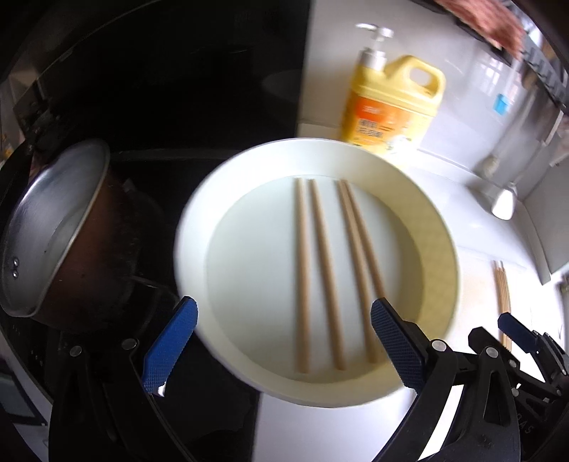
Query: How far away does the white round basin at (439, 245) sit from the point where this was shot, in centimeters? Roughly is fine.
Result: 22 centimeters.
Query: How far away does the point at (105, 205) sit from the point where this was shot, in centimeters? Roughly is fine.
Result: 12 centimeters.
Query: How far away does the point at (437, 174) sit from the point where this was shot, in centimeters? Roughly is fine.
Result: 39 centimeters.
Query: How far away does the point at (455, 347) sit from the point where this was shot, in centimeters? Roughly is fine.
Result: 19 centimeters.
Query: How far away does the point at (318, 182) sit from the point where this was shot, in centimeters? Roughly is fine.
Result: 29 centimeters.
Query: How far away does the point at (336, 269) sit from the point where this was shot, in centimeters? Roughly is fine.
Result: 23 centimeters.
